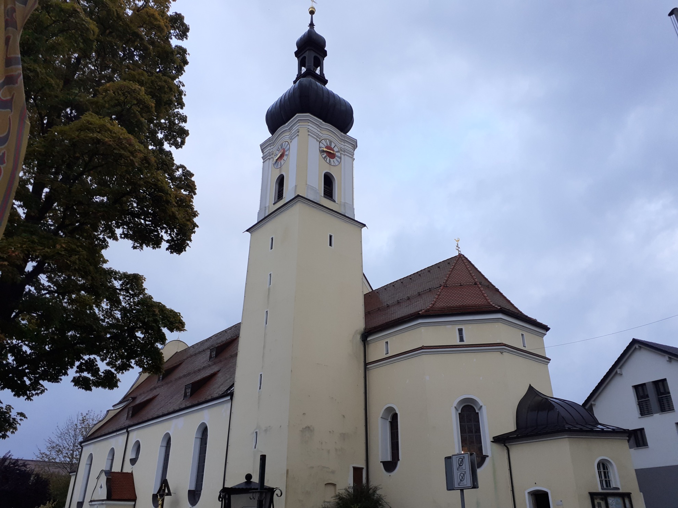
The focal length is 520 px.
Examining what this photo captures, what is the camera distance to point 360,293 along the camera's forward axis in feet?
68.9

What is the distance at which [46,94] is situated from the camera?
8.54m

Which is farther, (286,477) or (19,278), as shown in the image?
(286,477)

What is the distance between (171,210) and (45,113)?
8.68ft

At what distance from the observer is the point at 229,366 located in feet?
77.2

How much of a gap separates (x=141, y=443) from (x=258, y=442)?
10325 millimetres

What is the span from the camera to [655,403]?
21344 millimetres

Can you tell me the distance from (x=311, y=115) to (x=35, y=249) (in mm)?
17234

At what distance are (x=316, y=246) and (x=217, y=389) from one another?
7463 millimetres

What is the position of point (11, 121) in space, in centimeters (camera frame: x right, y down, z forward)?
(-133, -54, 210)

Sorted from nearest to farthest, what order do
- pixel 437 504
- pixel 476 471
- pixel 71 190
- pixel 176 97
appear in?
pixel 476 471
pixel 71 190
pixel 176 97
pixel 437 504

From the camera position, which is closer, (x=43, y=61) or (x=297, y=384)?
(x=43, y=61)

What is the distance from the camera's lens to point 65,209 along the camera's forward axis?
8.57 meters

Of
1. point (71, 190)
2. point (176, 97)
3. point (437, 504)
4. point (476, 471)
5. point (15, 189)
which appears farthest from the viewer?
point (437, 504)

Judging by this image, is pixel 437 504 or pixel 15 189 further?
pixel 437 504

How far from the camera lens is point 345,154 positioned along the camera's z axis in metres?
24.0

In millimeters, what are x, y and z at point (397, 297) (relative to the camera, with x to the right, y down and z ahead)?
(2398, 1776, 21062)

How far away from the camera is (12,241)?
6.99 meters

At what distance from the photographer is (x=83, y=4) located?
9609 mm

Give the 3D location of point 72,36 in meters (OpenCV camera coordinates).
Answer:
(-4.47, -3.65, 8.63)

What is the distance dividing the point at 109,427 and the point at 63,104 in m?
25.3

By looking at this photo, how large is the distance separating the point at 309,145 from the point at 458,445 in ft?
44.0

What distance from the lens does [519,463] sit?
1493cm
